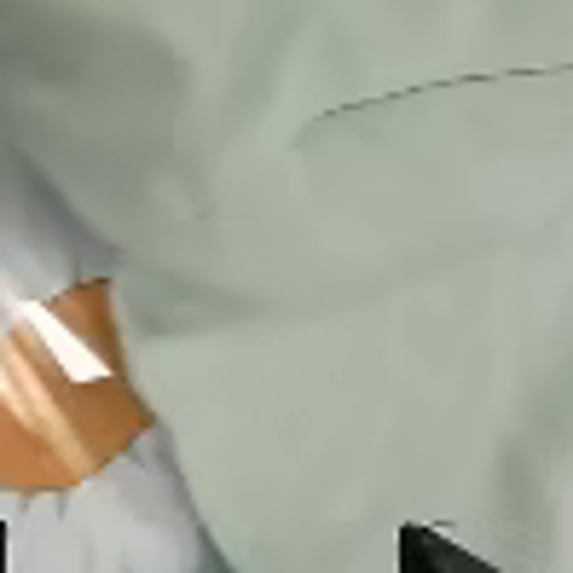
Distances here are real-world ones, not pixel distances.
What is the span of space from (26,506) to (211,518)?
0.045 meters

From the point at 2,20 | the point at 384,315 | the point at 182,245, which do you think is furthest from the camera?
the point at 384,315

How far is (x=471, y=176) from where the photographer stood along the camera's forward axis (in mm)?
262

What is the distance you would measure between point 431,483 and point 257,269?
92 millimetres

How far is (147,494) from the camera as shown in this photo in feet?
0.800

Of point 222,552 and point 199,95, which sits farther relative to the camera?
point 222,552

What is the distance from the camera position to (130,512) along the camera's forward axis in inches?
9.57

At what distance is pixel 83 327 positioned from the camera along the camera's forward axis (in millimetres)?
215

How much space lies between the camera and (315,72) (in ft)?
0.728

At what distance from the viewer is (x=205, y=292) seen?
9.01 inches

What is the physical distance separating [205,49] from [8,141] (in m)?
0.034

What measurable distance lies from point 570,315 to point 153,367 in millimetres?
116

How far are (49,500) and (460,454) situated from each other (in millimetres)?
110

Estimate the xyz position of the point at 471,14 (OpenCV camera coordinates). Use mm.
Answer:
(31, -46, 240)

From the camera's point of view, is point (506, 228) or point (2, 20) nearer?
point (2, 20)

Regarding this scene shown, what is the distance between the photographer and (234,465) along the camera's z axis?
0.841 feet

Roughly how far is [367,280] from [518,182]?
39 millimetres

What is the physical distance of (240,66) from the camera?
0.211m

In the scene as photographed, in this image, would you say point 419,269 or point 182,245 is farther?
point 419,269

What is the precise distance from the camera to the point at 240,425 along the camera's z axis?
252mm

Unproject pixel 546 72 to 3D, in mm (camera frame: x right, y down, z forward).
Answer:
(48, -39, 261)

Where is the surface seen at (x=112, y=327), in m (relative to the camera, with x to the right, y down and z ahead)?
(-0.027, 0.006, 0.218)

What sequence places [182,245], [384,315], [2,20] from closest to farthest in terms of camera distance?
[2,20]
[182,245]
[384,315]
